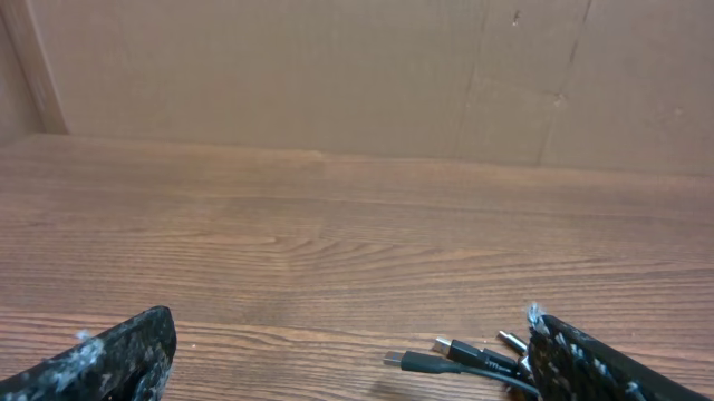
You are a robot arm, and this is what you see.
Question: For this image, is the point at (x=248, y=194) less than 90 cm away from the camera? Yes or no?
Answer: Yes.

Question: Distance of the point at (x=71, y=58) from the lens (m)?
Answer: 0.556 m.

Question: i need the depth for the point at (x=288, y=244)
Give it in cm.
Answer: 39.3 cm.

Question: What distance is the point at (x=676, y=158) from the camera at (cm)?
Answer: 61.6 cm.

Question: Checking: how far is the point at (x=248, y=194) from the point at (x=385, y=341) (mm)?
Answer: 280 mm.

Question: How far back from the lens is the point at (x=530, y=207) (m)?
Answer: 0.492 m.

